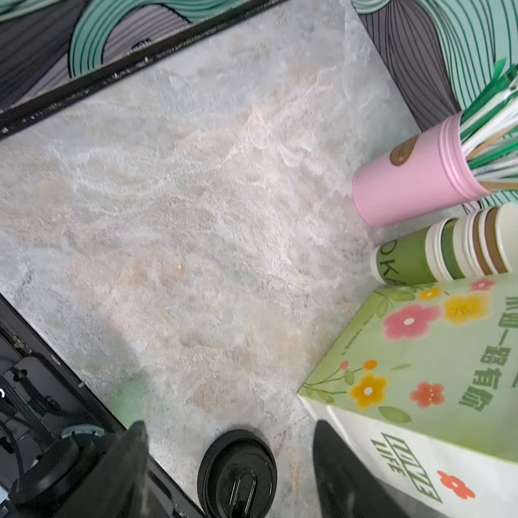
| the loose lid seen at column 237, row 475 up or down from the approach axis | Down. |
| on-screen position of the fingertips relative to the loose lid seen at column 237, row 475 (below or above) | Above. |
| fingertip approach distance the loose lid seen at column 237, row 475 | 115 millimetres. |
